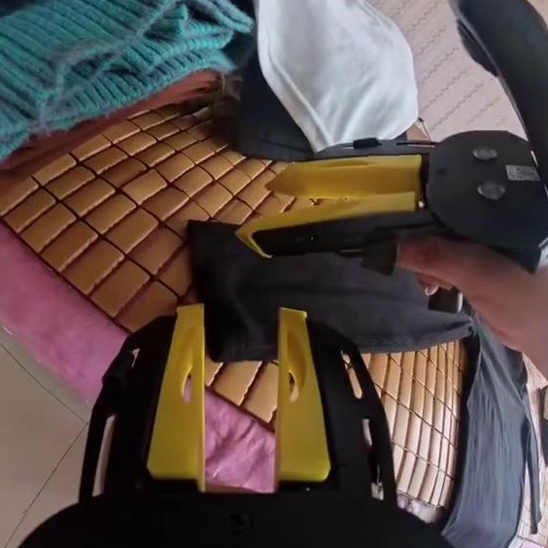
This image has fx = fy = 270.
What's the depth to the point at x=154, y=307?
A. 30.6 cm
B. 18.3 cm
B.
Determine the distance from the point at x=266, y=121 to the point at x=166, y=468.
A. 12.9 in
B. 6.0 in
A.
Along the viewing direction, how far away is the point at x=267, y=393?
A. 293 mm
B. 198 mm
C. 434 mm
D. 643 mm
B.
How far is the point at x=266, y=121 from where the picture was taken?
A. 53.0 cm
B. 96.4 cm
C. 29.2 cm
C.
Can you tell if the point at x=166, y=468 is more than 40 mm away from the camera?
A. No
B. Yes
B.
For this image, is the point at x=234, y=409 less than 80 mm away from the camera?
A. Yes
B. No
B.
